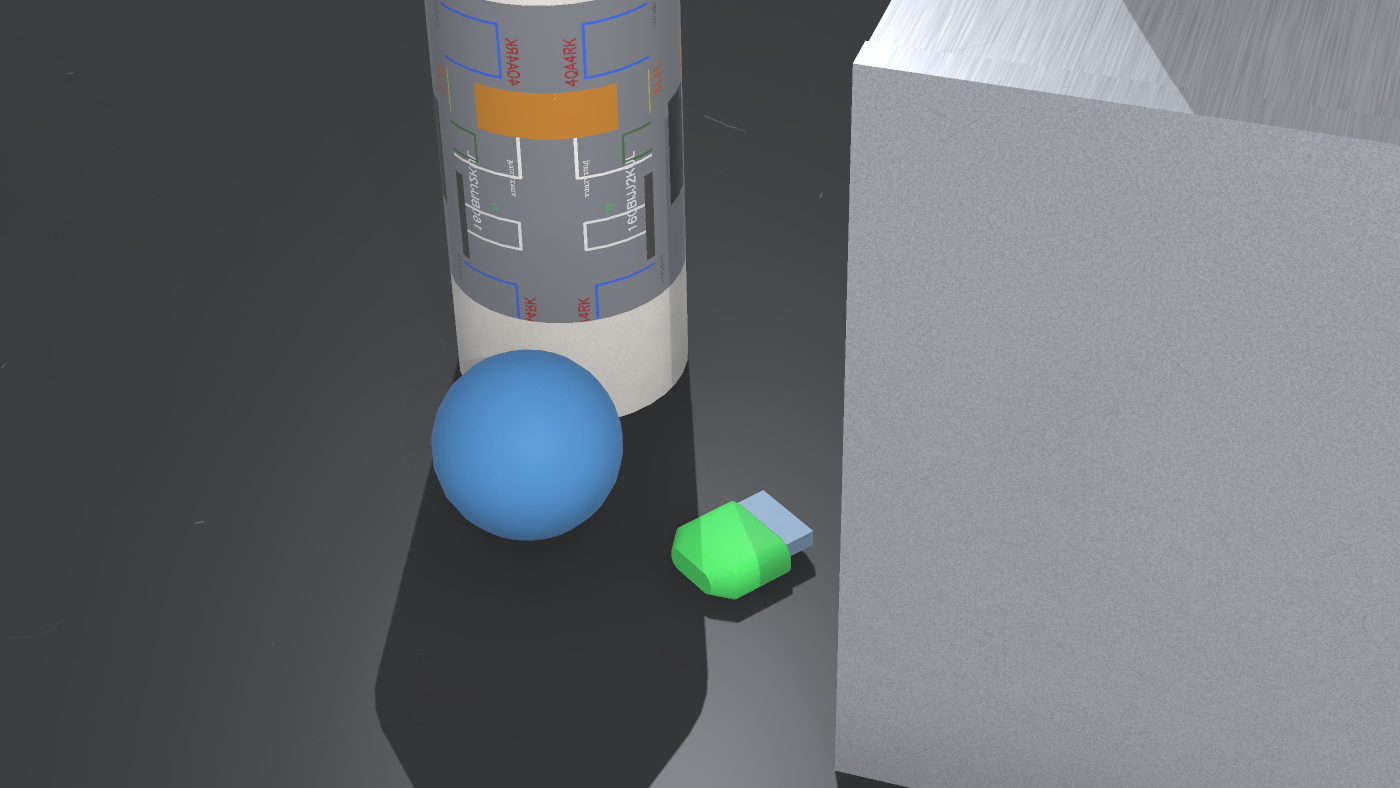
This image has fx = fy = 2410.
Straight-line distance, the spot at [965, 774] to the spot at [1087, 452], in millimetres? Digits only. 116
Work out which of the spot at [1087, 452] and the spot at [514, 440] is closer to the camera. spot at [1087, 452]
Need depth of the ball near [527, 444] from the camera. Answer in millimetres. Digits only. 687
How far does the spot at [822, 504] lie from the point of view of this shot, in millimetres? Digits only. 736
